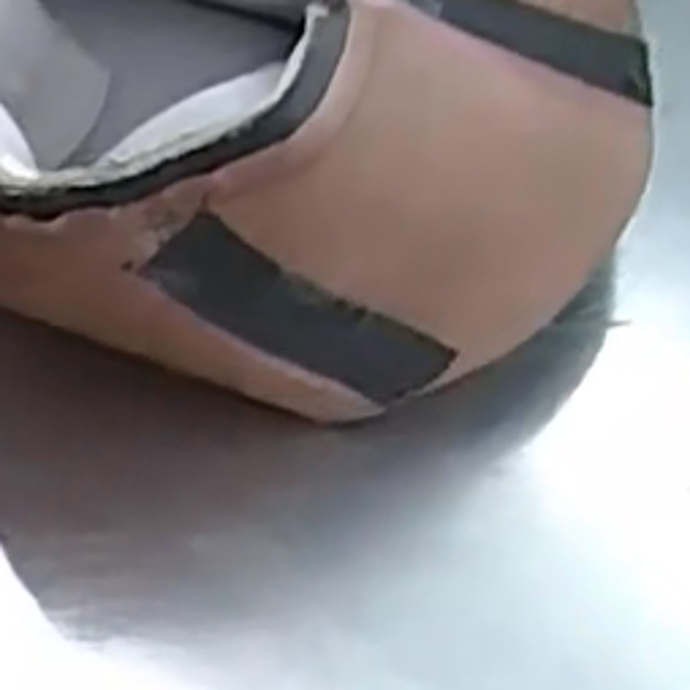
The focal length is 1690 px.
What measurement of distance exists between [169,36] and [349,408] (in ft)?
0.371

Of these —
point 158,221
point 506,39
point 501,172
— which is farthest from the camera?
point 506,39

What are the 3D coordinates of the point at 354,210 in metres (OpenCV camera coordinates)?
(0.002, -0.024, 0.302)

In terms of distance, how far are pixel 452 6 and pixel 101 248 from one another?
0.131 meters

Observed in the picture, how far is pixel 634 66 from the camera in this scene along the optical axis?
384 mm

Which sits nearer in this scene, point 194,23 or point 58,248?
point 58,248

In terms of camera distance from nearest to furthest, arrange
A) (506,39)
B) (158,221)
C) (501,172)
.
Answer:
(158,221) → (501,172) → (506,39)

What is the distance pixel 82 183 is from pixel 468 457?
117 millimetres

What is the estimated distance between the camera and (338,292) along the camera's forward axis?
1.024 feet

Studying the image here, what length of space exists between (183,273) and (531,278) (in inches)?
2.90

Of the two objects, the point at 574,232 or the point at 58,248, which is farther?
the point at 574,232

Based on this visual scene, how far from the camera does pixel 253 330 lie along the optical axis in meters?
0.315

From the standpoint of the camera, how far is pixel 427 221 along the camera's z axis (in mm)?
313

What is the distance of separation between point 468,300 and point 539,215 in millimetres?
22

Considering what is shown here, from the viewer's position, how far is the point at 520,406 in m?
0.356

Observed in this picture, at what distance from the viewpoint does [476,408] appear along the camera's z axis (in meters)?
0.350

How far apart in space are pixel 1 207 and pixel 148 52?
0.124m

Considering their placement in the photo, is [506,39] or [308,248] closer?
[308,248]

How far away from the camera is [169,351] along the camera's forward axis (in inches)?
12.84

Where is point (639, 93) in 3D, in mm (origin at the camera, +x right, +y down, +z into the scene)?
(66, -56, 380)

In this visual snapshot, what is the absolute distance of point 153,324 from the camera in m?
0.316

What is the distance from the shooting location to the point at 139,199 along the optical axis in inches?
11.24

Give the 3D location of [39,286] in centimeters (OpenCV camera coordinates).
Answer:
(-5.8, -1.1, 31.5)
